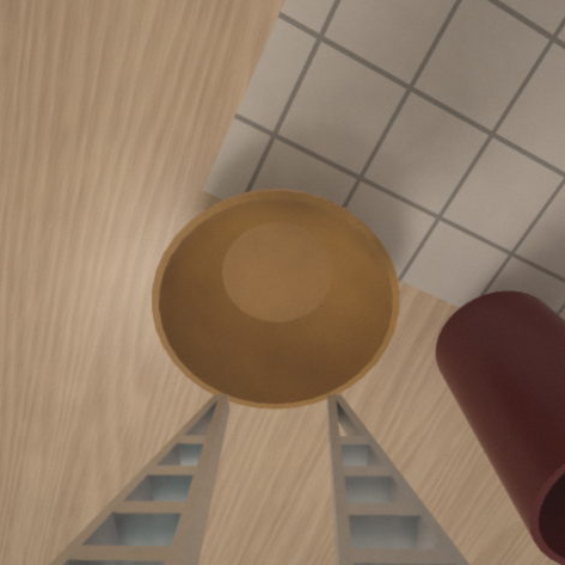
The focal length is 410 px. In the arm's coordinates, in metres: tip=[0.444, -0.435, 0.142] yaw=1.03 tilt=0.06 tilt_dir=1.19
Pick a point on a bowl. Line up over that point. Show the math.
Bowl: pixel (275, 299)
Where the gripper would land: (278, 283)
Error right in the image ≈ -0.003 m
Error up in the image ≈ -0.009 m
Image right, in the arm's axes = (cos(yaw), sin(yaw)) = (cos(1.03), sin(1.03)) = (0.515, 0.857)
Image up, in the arm's axes = (-sin(yaw), cos(yaw)) = (-0.857, 0.515)
Move = error right × image right + error up × image up = -0.003 × (0.515, 0.857) + (-0.009) × (-0.857, 0.515) = (0.006, -0.007) m
Target = tip + move = (0.444, -0.435) + (0.006, -0.007) = (0.450, -0.442) m
Distance to move = √(0.006² + (-0.007)²) = 0.009 m
Lined up before the move (within 0.02 m)? 0.009 < 0.02, so yes
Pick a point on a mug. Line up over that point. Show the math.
Mug: pixel (548, 419)
Where the gripper would land: (278, 283)
Error right in the image ≈ 0.095 m
Error up in the image ≈ -0.020 m
Image right, in the arm's axes = (cos(yaw), sin(yaw)) = (cos(1.03), sin(1.03)) = (0.515, 0.857)
Image up, in the arm's axes = (-sin(yaw), cos(yaw)) = (-0.857, 0.515)
Move = error right × image right + error up × image up = 0.095 × (0.515, 0.857) + (-0.020) × (-0.857, 0.515) = (0.066, 0.071) m
Target = tip + move = (0.444, -0.435) + (0.066, 0.071) = (0.510, -0.364) m
Distance to move = √(0.066² + 0.071²) = 0.097 m
Lined up before the move (within 0.02 m)? 0.097 ≥ 0.02, so no
